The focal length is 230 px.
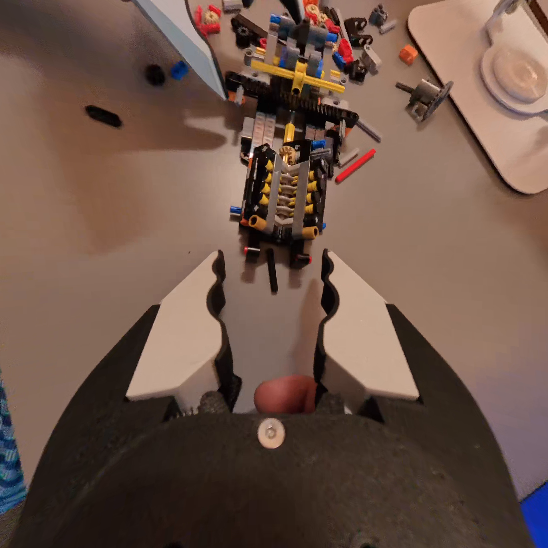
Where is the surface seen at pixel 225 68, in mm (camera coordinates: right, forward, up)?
(-41, 194, 174)

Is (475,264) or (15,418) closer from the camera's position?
(15,418)

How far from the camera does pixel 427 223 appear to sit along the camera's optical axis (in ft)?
0.646

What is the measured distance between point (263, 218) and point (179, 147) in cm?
9.2

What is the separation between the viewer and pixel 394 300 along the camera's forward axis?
178 millimetres

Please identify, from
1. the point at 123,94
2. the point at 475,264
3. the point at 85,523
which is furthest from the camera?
the point at 475,264

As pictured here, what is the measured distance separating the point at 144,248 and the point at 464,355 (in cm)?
25.0

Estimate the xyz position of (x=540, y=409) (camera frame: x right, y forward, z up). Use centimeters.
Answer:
(20.7, 17.9, -10.5)

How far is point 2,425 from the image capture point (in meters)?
0.179

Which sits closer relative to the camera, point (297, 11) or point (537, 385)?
point (297, 11)

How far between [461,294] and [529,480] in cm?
13.8

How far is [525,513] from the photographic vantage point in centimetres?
15.4

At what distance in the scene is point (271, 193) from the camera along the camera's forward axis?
0.152 meters

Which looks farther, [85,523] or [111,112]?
[111,112]

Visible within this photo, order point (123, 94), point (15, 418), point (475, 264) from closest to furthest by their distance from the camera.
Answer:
point (15, 418)
point (123, 94)
point (475, 264)

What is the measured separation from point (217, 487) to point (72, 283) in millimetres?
159

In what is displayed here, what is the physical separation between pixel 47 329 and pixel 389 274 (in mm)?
234

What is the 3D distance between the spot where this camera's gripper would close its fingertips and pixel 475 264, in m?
0.177

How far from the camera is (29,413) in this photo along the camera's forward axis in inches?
5.06

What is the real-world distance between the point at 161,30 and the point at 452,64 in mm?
276

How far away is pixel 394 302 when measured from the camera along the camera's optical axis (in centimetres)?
17.8

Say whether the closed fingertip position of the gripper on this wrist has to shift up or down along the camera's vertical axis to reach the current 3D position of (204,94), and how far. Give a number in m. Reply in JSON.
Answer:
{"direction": "up", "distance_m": 0.130}

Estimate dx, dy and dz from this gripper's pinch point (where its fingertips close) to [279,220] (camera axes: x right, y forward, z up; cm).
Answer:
(0.3, 0.5, 2.2)

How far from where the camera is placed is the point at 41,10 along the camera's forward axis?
0.176m

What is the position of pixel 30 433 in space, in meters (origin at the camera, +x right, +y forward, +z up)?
(-0.134, 0.127, -0.088)

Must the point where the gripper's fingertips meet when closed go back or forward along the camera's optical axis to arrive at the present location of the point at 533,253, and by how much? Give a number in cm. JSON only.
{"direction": "forward", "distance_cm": 5.5}

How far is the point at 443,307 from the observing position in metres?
0.184
